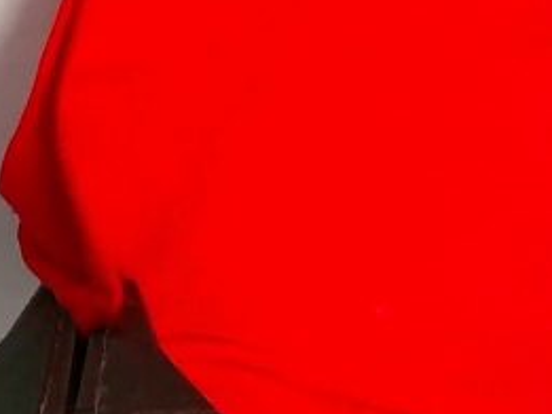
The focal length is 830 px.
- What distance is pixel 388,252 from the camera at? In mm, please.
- 200 millimeters.
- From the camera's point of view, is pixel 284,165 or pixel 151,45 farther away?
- Pixel 284,165.
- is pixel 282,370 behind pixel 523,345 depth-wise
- No.
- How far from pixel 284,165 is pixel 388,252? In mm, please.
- 40 millimeters.
